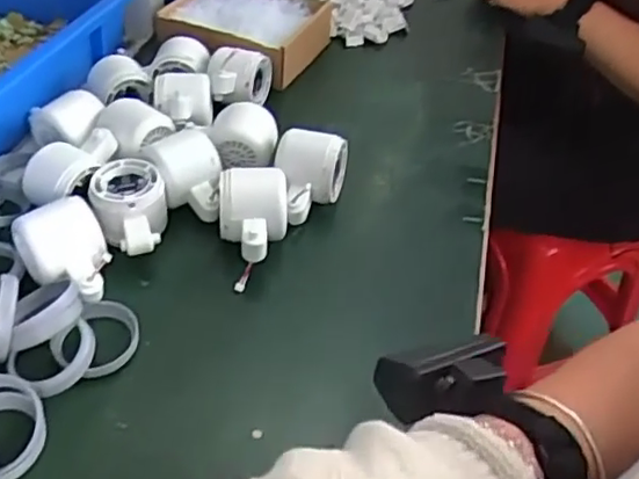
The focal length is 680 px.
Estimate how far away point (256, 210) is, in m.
0.502
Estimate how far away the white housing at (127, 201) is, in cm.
55.0
